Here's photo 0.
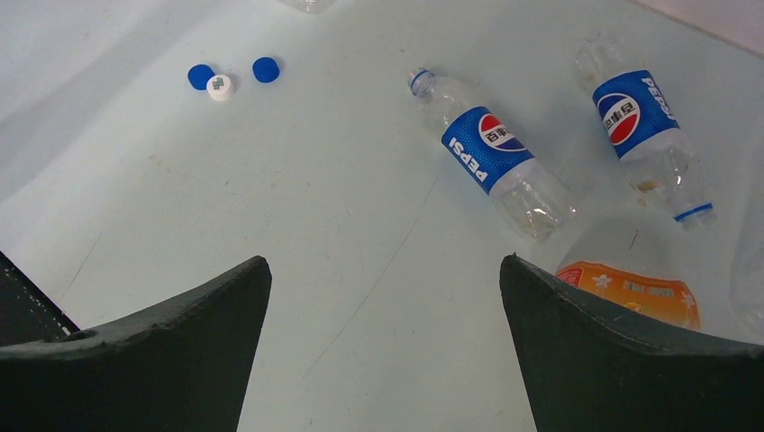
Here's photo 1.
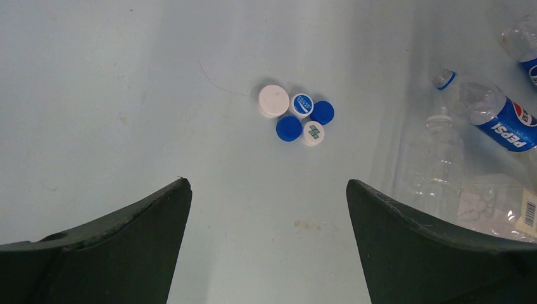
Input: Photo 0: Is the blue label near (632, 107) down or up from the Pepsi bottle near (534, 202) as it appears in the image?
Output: up
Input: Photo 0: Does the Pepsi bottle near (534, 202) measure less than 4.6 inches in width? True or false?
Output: true
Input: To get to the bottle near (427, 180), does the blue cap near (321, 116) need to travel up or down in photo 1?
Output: down
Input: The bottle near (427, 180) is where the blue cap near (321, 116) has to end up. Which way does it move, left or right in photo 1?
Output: right
